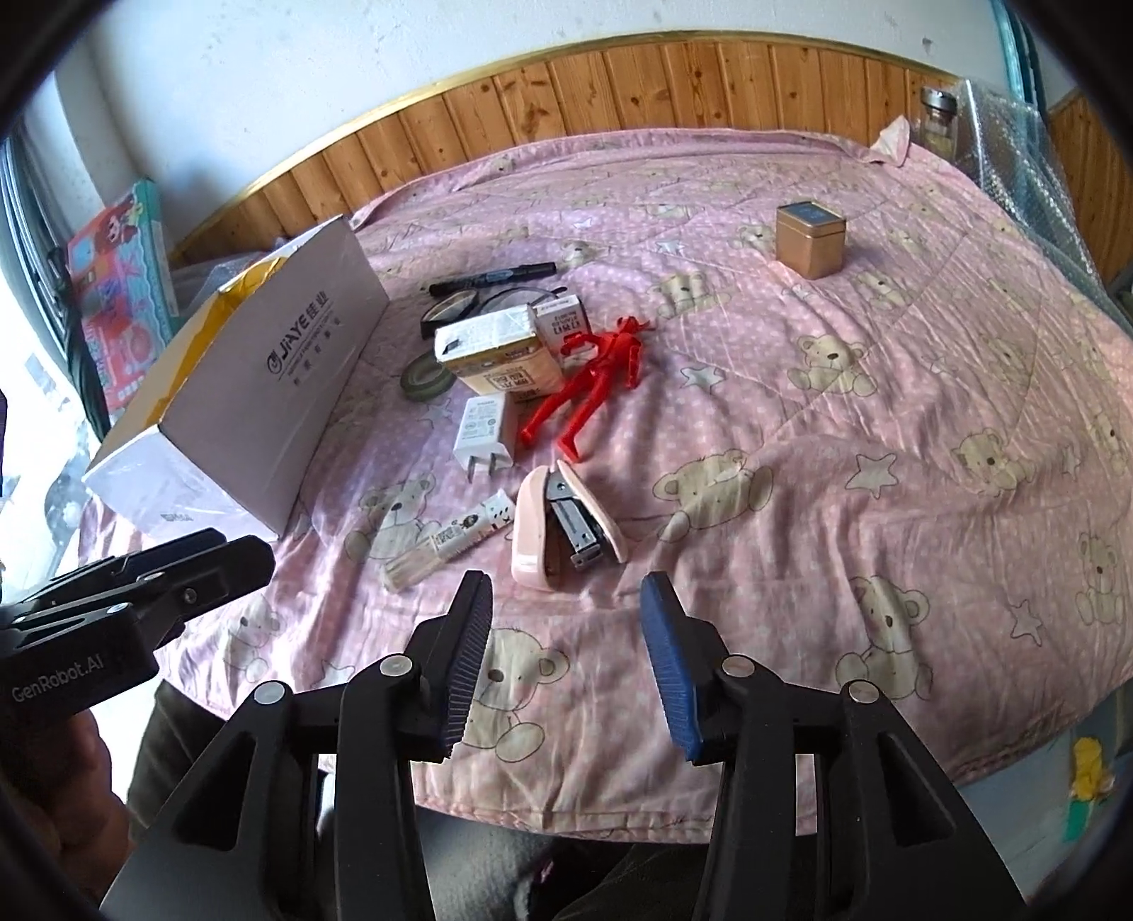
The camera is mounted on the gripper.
Input: Is the box @ [497, 353] small enough across to fit a 3 cm opening? Write 1 for yes and 0 for no.
Output: 0
Input: Camera distance of the pink stapler, in cm? Leave out the unit.
Output: 20.0
Input: distance from the box @ [497, 353] to the pink stapler @ [552, 494], in cm? Leave out the unit.
Output: 7.6
